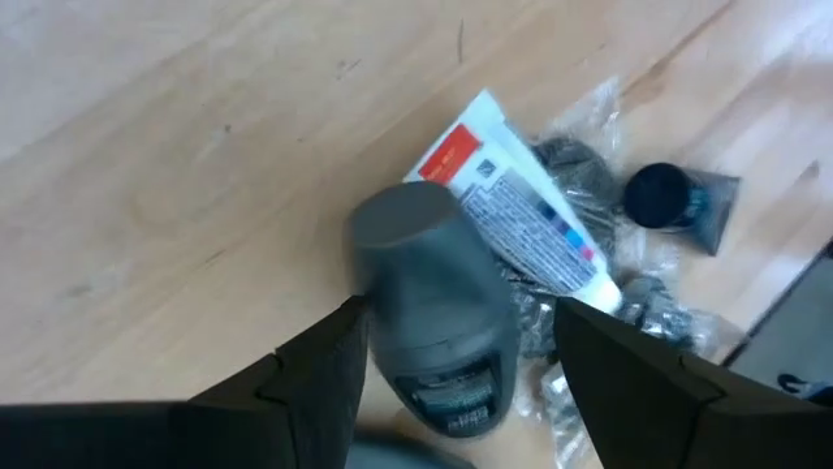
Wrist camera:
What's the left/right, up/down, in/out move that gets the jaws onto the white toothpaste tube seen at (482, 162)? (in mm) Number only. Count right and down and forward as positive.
(+9, -33, +35)

